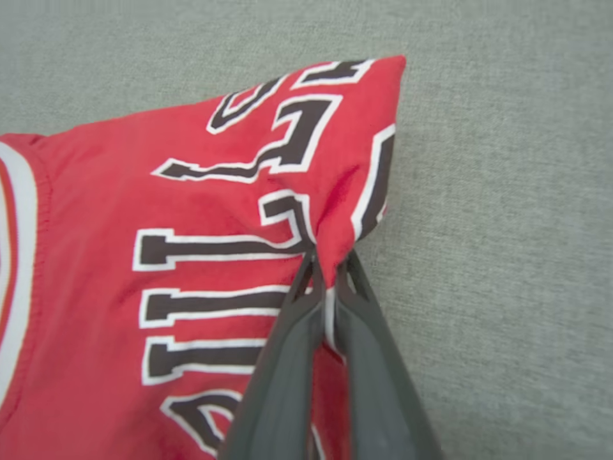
Is the spot at pixel 59,176 farther from the camera than the spot at pixel 606,394, or is it the other way around? Reply in plain English. The spot at pixel 59,176 is farther.
Camera-to-spot at pixel 409,317 range? I need it in centimetres. Reply in plain English. Around 11.7 centimeters.
Depth reading at the spot at pixel 576,192? I need it in centimetres. Reply in plain English. Approximately 11.8 centimeters.
Depth estimate for the spot at pixel 541,417, please. I need it in centimetres. Reply in plain English. 9.8 centimeters or so.
If I'm looking through this camera, how far away is the spot at pixel 446,362? I need it in centimetres. Reply in plain English. About 11.0 centimeters from the camera.
Check whether the distance from the camera to the spot at pixel 571,381 is below 20 centimeters. Return a boolean. true
